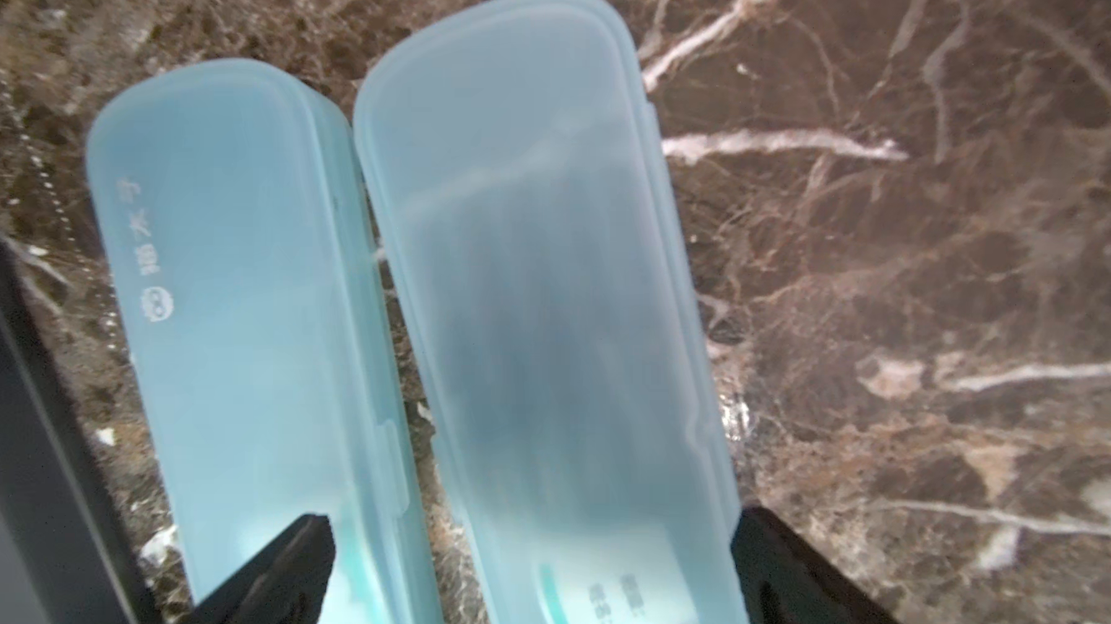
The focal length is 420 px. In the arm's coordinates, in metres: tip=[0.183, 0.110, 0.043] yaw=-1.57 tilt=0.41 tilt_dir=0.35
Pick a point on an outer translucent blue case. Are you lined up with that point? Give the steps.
Outer translucent blue case: at (548, 282)
Going straight down, the gripper lands at: (544, 464)
Error right in the image ≈ 0.001 m
Error up in the image ≈ 0.053 m
Image right, in the arm's axes = (cos(yaw), sin(yaw)) = (cos(-1.57), sin(-1.57)) = (0.001, -1.000)
Image up, in the arm's axes = (-sin(yaw), cos(yaw)) = (1.000, 0.001)
Move = error right * image right + error up * image up = 0.001 * (0.001, -1.000) + 0.053 * (1.000, 0.001) = (0.053, -0.001) m
New position = tip + move = (0.183, 0.110) + (0.053, -0.001) = (0.236, 0.109) m
Distance to move = sqrt(0.053^2 + (-0.001)^2) = 0.053 m
Lined up (within 0.02 m)? 0.053 >= 0.02, so no
